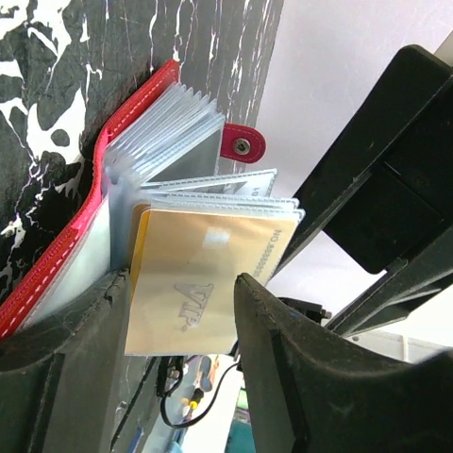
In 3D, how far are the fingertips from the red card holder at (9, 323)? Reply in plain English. roughly 7 centimetres
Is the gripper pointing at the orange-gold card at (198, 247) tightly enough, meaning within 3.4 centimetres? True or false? True.
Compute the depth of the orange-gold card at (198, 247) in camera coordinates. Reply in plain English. The depth is 14 centimetres.
